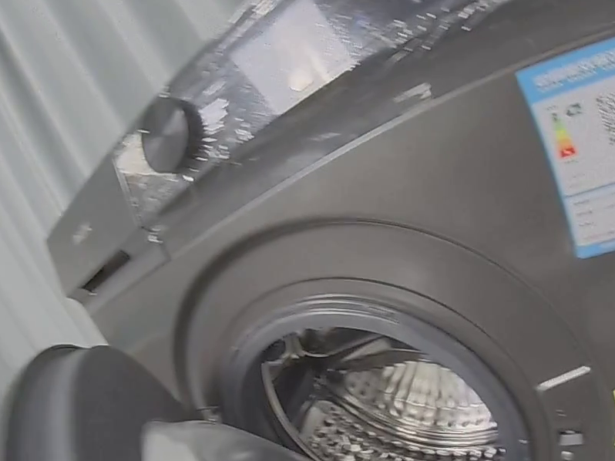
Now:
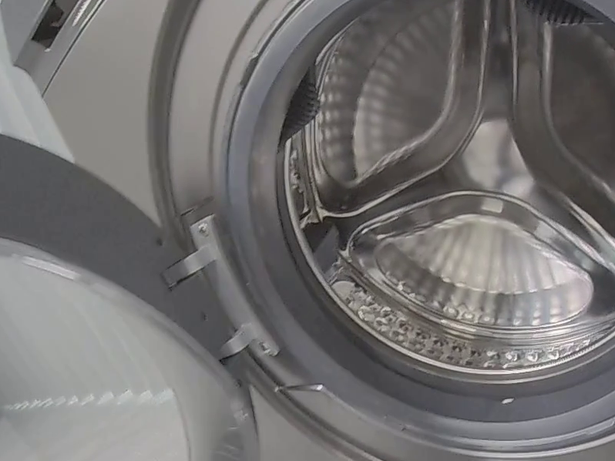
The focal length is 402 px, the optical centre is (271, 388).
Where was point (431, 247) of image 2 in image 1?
[384, 378]
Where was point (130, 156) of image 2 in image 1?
[162, 373]
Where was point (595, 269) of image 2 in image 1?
hidden
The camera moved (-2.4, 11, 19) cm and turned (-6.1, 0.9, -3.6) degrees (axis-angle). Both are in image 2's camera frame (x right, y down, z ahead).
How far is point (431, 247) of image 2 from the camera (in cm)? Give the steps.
In image 1: (384, 378)
Lens distortion: too large to triangulate
Depth ≈ 49.8 cm
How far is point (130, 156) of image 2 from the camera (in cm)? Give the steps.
In image 1: (162, 373)
Lens distortion: too large to triangulate
Depth ≈ 28.8 cm
